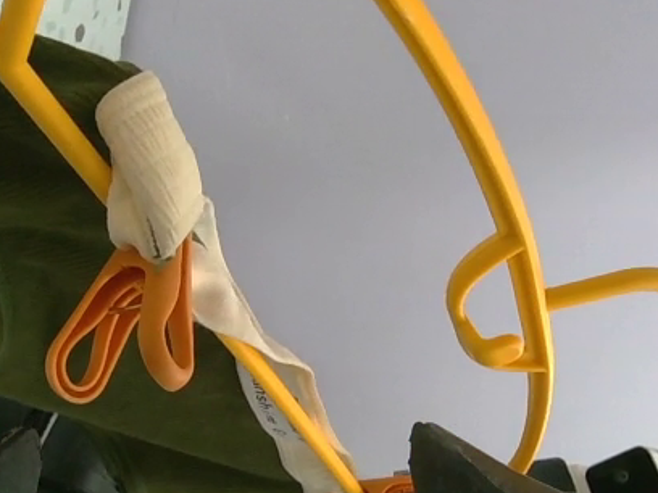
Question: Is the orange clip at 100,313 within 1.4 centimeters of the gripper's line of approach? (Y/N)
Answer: N

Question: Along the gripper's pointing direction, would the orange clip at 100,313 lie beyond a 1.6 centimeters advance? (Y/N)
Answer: Y

